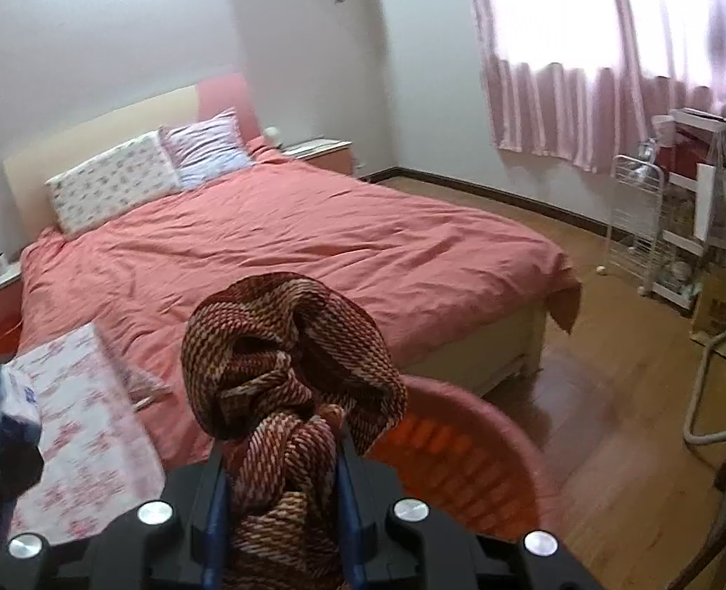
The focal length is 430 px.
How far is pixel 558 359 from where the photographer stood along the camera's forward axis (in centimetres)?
138.6

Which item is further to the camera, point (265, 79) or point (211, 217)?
point (265, 79)

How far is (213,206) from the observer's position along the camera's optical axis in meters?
1.779

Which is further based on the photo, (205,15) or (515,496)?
(205,15)

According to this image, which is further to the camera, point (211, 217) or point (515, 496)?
point (211, 217)

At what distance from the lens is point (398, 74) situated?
9.346 ft

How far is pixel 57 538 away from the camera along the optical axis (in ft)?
0.741

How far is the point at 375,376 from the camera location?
11.8 cm

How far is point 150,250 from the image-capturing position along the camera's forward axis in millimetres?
1458

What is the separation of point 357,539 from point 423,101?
3.093m

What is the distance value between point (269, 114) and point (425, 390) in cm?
260.5

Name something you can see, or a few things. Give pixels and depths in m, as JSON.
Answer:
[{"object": "wadded brown-striped cloth", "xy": [291, 397], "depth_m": 0.102}]

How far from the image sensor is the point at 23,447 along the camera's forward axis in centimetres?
10.8

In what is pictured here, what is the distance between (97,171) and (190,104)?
0.668 m

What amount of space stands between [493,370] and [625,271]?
1.142m

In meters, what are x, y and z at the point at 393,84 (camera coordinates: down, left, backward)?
(-1.550, -0.278, -2.934)

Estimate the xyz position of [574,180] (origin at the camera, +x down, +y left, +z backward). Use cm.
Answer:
(-64.3, -120.6, -216.1)

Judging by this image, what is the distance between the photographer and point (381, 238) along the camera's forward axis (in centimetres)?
120.5
